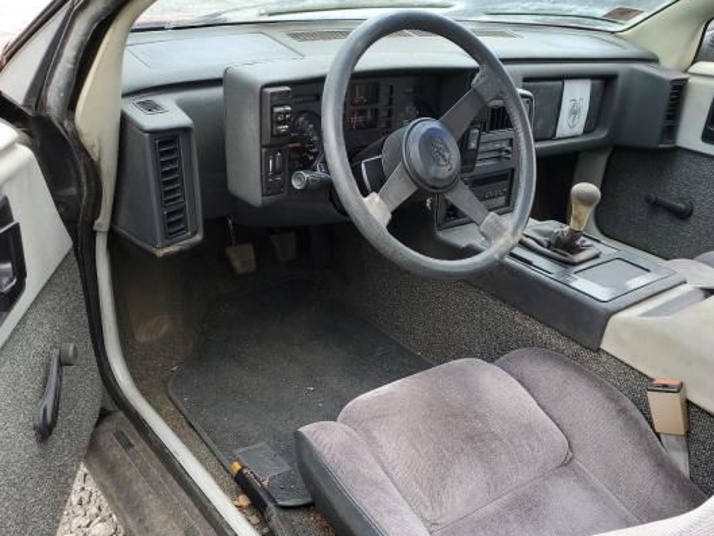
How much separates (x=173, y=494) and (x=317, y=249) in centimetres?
110

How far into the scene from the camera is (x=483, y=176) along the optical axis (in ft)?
6.14

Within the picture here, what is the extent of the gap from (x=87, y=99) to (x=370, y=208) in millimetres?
522

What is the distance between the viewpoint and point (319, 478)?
1.15m

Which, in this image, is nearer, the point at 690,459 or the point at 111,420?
the point at 690,459

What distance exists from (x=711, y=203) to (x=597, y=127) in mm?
451

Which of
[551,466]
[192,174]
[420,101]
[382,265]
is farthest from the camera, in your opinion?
[382,265]

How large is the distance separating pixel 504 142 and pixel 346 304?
29.6 inches

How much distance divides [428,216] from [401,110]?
1.04 ft

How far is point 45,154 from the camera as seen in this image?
1292 mm

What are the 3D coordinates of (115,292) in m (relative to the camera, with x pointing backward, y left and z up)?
(-1.75, 0.60, -0.06)

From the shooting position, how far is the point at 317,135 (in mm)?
1540

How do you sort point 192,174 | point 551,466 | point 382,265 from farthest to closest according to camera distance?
point 382,265 > point 192,174 > point 551,466

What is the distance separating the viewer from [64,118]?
1231mm

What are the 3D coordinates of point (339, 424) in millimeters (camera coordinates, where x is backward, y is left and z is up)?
(-1234, 31, -277)

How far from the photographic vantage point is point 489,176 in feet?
6.20

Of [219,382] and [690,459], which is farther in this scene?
[219,382]

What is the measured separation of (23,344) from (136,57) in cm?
75

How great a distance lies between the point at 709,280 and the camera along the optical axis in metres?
1.60

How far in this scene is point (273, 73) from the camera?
1.45 meters

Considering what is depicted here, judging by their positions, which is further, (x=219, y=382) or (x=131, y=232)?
(x=219, y=382)

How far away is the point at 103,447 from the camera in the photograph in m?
1.50

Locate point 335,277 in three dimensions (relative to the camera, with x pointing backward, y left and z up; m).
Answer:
(-2.34, 0.07, -0.03)
